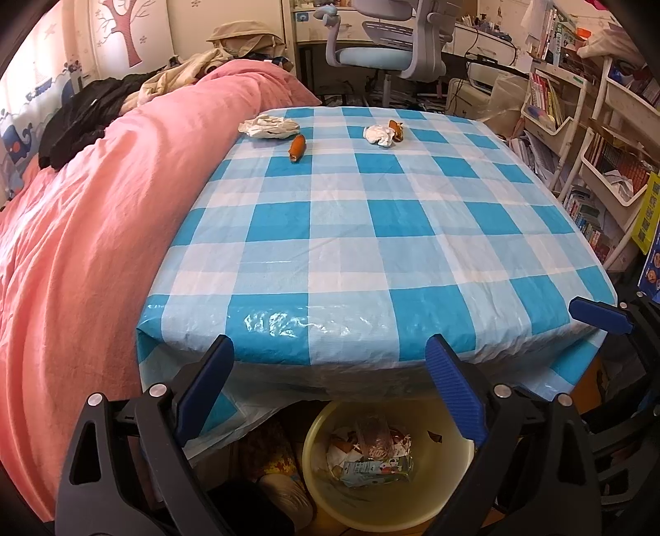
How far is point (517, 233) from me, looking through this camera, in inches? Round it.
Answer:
That's 9 in.
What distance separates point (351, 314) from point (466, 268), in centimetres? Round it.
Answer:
That's roughly 11 cm.
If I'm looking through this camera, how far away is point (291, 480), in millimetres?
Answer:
It's roughly 328 mm from the lens.
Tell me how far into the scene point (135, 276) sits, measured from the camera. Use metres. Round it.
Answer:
I'd say 0.18 m.
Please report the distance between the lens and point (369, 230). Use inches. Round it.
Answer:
I'd estimate 9 in.
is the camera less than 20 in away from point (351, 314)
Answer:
Yes
